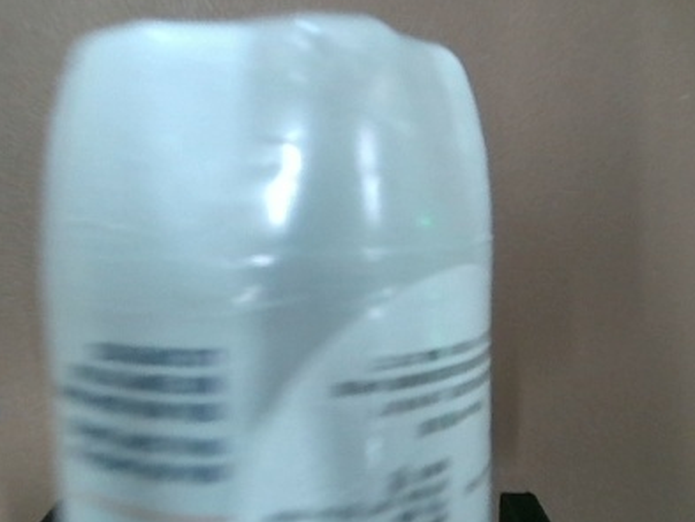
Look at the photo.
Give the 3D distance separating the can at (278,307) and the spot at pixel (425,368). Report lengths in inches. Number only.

1.2

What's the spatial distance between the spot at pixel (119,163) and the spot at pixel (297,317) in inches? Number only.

1.7

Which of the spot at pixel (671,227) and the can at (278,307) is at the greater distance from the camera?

spot at pixel (671,227)

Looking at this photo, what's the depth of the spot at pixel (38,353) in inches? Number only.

6.2

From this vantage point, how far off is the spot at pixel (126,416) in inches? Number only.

4.5

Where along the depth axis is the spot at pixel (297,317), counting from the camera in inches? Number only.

4.6

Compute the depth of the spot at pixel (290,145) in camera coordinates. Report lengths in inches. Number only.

4.9

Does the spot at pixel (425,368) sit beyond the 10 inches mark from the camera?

No.

